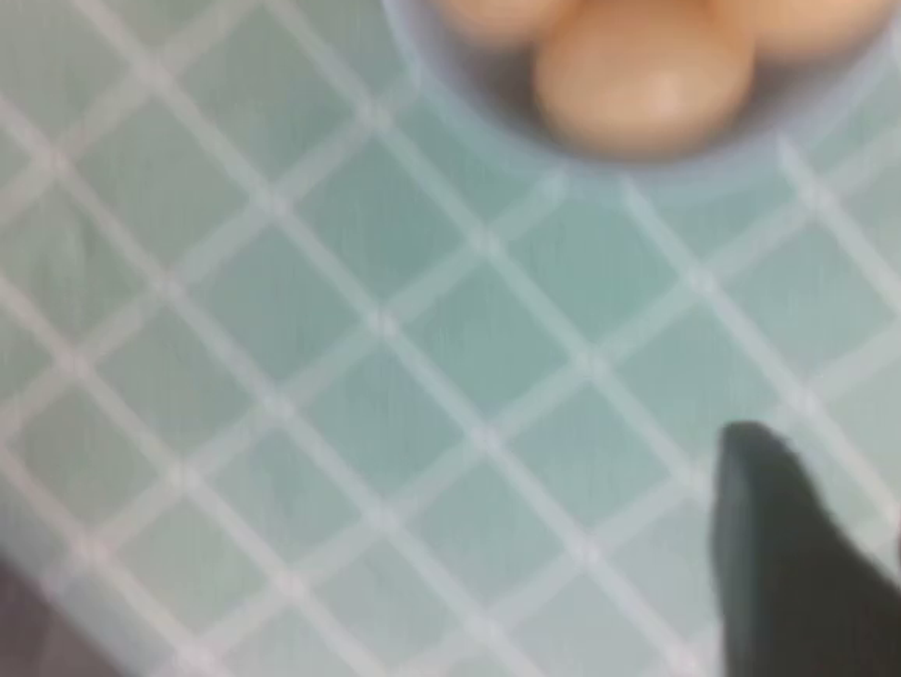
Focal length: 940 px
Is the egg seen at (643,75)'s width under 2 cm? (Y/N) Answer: N
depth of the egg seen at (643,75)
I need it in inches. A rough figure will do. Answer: Close to 9 in.
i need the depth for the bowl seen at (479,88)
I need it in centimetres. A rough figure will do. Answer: Roughly 23 cm.
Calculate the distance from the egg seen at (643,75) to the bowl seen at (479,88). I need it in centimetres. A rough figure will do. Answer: Around 4 cm, point to point.
